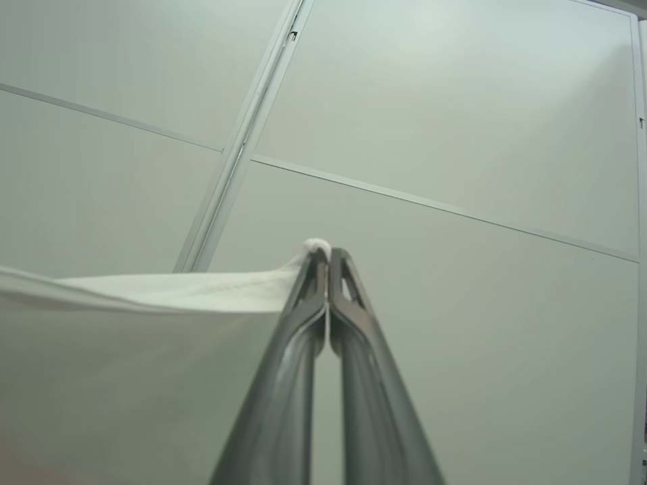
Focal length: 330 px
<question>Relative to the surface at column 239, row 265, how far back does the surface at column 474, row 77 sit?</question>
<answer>Approximately 18.9 cm.</answer>
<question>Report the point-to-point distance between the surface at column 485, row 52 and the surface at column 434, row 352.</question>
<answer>Approximately 92.8 cm.</answer>
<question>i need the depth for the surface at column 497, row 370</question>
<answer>Approximately 77.2 cm.</answer>
